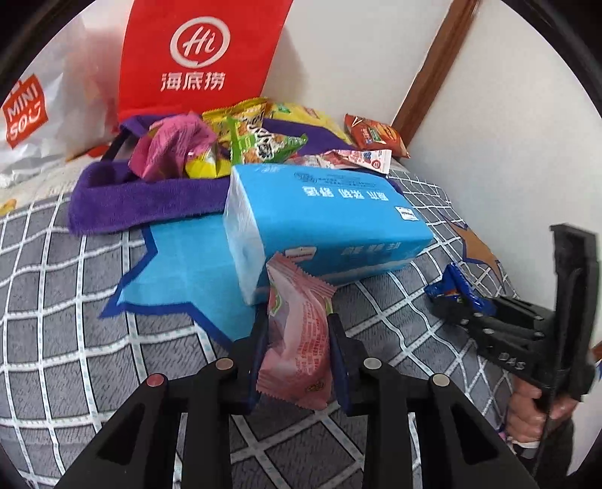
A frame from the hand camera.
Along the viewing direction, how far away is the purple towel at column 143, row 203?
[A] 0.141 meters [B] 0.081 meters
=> [A]
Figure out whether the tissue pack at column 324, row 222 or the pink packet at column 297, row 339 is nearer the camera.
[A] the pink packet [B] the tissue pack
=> [A]
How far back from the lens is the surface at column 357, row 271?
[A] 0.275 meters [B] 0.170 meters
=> [B]
